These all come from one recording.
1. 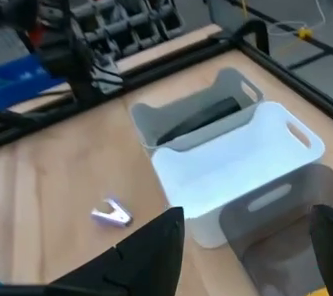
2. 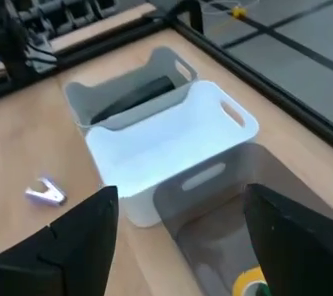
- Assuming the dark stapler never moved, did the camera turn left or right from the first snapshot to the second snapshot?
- right
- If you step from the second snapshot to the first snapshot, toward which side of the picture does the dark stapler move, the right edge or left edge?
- right edge
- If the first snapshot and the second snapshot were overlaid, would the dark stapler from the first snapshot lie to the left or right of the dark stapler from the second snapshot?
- right
